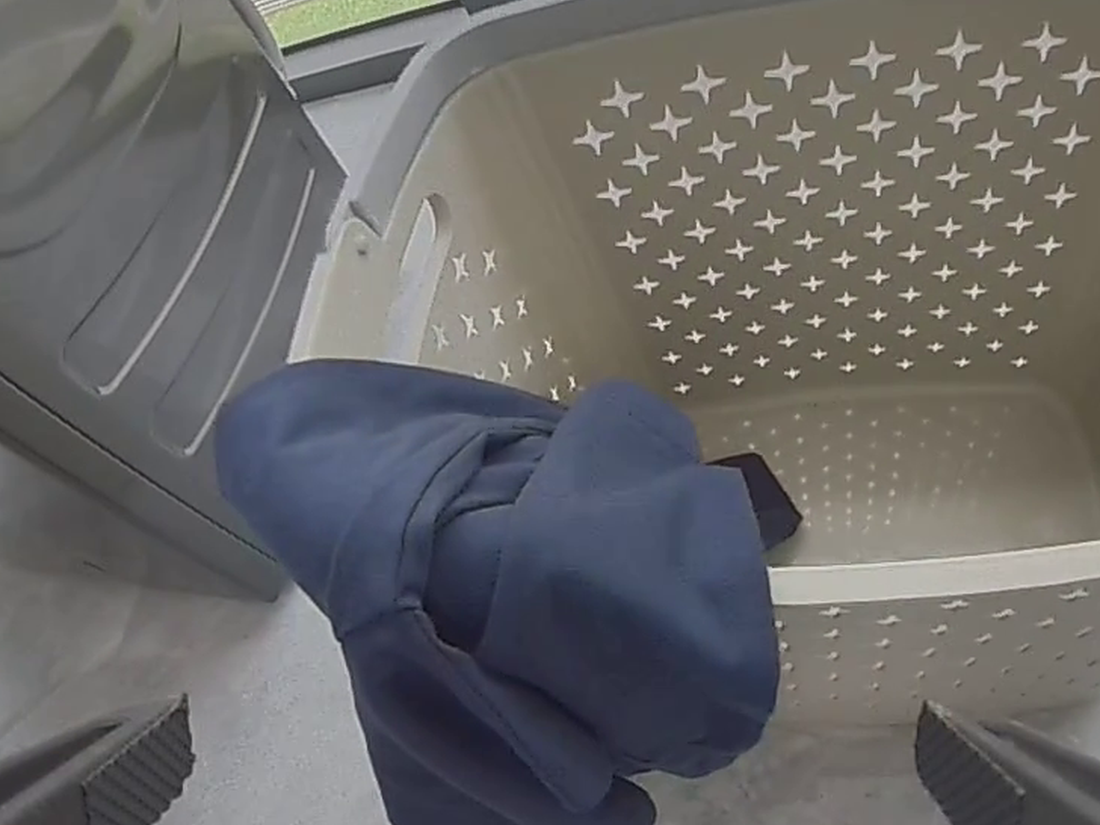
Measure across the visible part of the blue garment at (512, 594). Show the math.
Real span ≈ 12.0 cm
Edge pixels: (353, 676), (741, 479)
Apparent span = √((741 − 353)² + (676 − 479)²) = 435 px
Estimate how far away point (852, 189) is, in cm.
39.9
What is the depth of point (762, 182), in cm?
40.7
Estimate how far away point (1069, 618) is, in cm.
20.6
